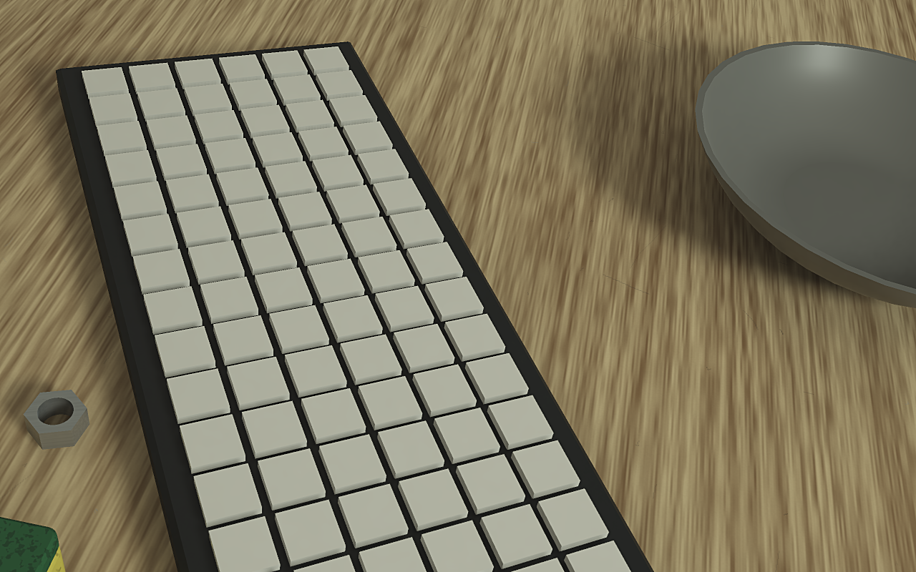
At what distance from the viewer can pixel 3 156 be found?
415mm

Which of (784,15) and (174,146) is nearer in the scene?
(174,146)

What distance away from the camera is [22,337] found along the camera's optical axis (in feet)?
1.158

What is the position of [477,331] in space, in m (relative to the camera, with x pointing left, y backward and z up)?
(-0.007, -0.362, -0.016)

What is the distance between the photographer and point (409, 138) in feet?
1.514

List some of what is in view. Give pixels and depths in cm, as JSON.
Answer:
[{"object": "nut", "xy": [51, 408], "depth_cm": 33.0}]

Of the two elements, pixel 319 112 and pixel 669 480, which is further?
pixel 319 112

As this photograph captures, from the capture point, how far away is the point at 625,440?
1.178 ft

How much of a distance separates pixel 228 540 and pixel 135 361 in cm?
7.5

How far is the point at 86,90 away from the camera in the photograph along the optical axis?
0.425 m

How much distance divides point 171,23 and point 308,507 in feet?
0.940

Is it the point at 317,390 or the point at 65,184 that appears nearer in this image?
the point at 317,390

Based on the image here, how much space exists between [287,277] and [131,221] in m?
0.061

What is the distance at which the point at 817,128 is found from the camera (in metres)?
0.498

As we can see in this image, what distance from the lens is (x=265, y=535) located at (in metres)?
0.295

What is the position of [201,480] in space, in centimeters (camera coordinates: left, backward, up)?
(7.5, -30.4, -5.6)

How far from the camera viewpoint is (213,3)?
1.691 ft

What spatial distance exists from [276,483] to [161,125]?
176 millimetres
